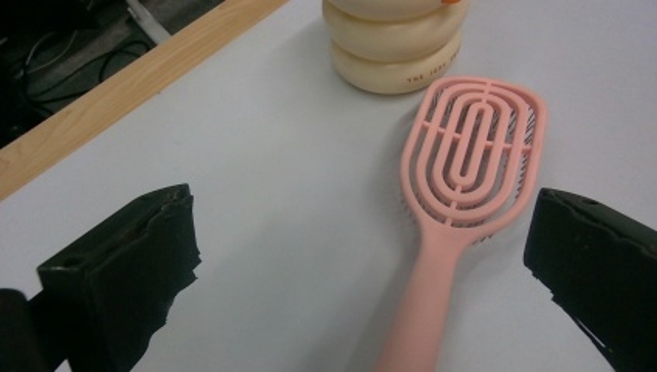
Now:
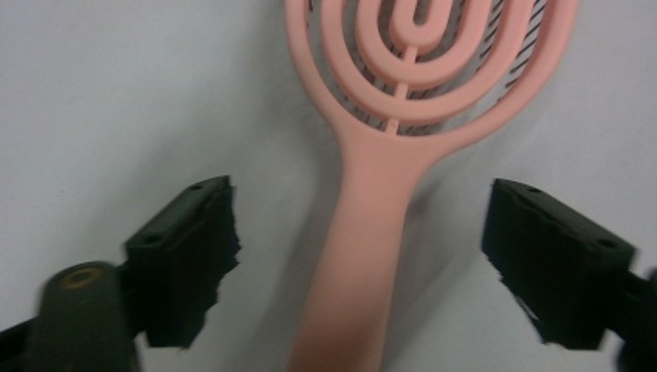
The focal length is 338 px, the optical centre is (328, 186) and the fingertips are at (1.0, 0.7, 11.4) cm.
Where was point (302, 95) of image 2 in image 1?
[400, 206]
